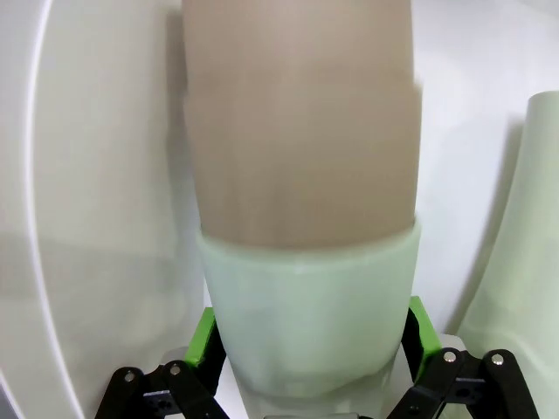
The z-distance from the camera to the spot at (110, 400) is 7.6 centimetres.
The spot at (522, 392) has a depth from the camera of 6.2 centimetres.
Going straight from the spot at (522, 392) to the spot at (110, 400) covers 12.4 centimetres.
